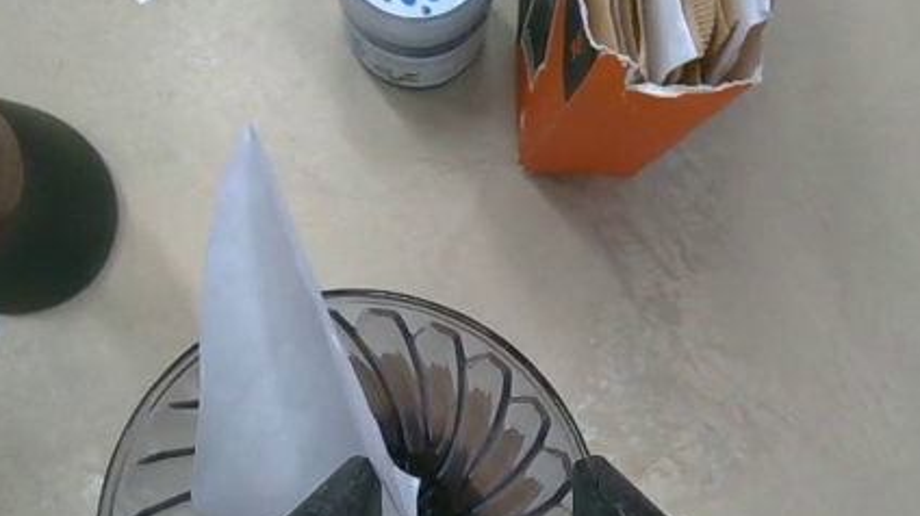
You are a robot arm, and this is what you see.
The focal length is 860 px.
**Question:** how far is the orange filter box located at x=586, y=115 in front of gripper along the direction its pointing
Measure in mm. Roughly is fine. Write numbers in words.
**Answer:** one hundred eighty-six millimetres

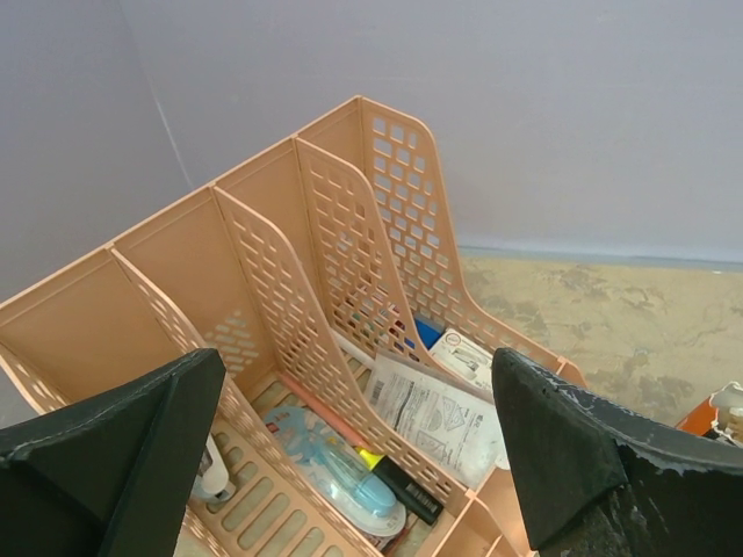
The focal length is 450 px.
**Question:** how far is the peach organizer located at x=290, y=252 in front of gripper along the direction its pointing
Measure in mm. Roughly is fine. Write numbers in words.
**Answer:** one hundred thirty-six millimetres

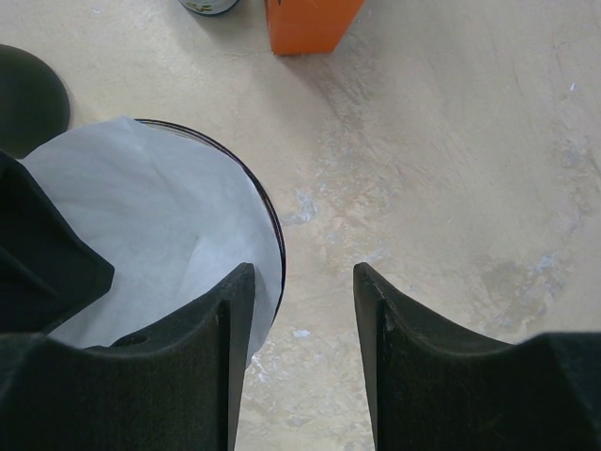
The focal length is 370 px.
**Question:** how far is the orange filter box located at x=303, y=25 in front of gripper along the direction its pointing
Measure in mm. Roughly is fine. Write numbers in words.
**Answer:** one hundred ninety-seven millimetres

